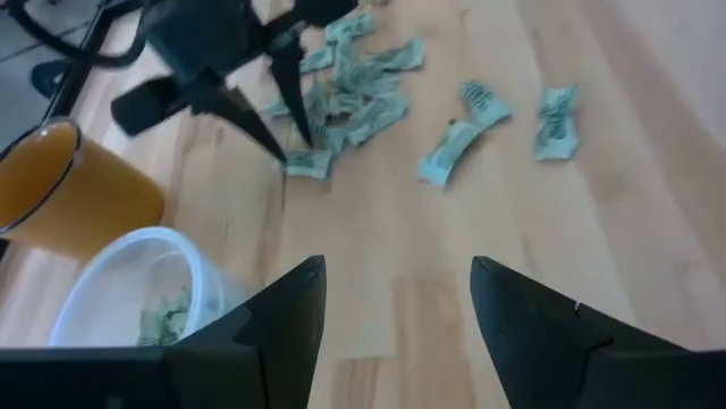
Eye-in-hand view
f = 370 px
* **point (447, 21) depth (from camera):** 346mm
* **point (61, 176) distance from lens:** 268mm
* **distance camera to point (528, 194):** 245mm
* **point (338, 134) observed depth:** 316mm
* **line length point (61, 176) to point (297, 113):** 180mm
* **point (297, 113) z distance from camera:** 282mm
